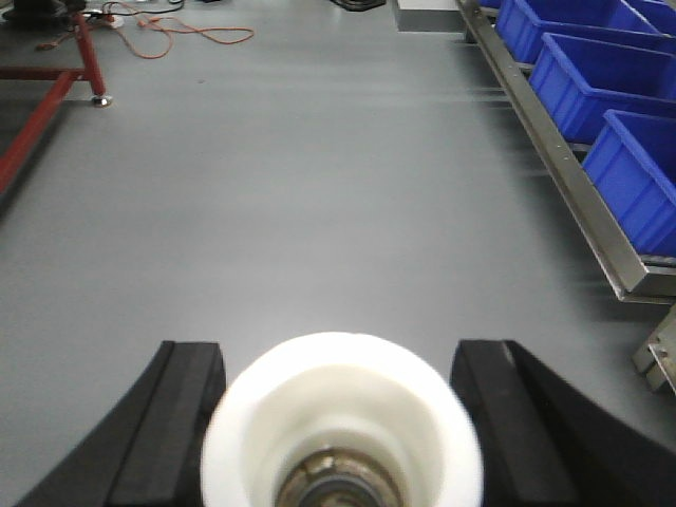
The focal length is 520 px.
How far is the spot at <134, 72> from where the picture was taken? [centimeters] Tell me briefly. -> Looking through the camera, the spot at <134, 72> is about 237 centimeters away.
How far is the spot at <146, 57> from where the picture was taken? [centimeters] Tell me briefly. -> Looking through the camera, the spot at <146, 57> is about 246 centimeters away.
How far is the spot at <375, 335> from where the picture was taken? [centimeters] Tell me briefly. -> Looking through the camera, the spot at <375, 335> is about 139 centimeters away.
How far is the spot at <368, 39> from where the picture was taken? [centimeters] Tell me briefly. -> Looking through the camera, the spot at <368, 39> is about 267 centimeters away.
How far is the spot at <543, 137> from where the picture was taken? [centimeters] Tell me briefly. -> Looking through the camera, the spot at <543, 137> is about 157 centimeters away.
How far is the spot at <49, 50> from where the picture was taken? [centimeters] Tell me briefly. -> Looking through the camera, the spot at <49, 50> is about 243 centimeters away.
